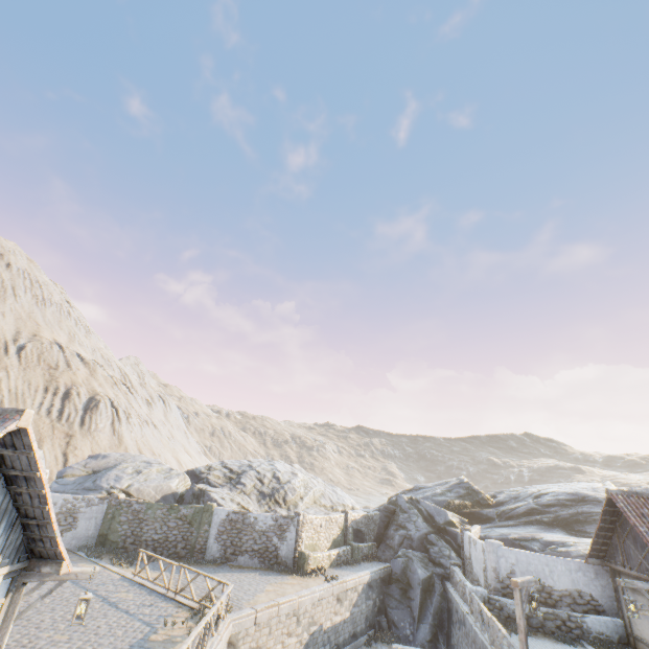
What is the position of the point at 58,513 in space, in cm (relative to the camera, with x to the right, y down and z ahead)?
(-1691, 1206, 2103)

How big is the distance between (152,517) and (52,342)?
5260 cm

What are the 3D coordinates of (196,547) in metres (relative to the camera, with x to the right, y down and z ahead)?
(-8.02, 14.04, 20.81)

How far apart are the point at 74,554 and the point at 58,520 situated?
2.71 m

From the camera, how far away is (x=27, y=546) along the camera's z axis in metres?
7.35

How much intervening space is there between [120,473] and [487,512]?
30768 millimetres

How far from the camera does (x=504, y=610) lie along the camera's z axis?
15405 mm

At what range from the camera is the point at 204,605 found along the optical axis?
44.0 ft

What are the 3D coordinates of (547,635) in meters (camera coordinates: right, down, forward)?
(9.75, 13.68, 14.48)

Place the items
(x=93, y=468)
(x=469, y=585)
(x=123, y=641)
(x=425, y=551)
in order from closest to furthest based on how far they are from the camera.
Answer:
(x=123, y=641) < (x=469, y=585) < (x=425, y=551) < (x=93, y=468)

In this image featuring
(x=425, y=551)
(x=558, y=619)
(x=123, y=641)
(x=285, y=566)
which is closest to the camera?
(x=123, y=641)

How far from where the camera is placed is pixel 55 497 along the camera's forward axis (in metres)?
21.3

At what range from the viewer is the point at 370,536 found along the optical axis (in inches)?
1130

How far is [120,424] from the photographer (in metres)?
50.2

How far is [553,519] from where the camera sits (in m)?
26.7

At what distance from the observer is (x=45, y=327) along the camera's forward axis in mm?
63742

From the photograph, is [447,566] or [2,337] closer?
[447,566]

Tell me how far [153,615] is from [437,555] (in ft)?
60.6

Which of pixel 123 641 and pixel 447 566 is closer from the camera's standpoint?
pixel 123 641

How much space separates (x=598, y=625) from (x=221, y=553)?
1950 centimetres

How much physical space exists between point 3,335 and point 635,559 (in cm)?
7378

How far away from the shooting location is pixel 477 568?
61.8 feet

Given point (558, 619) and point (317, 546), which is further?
point (317, 546)
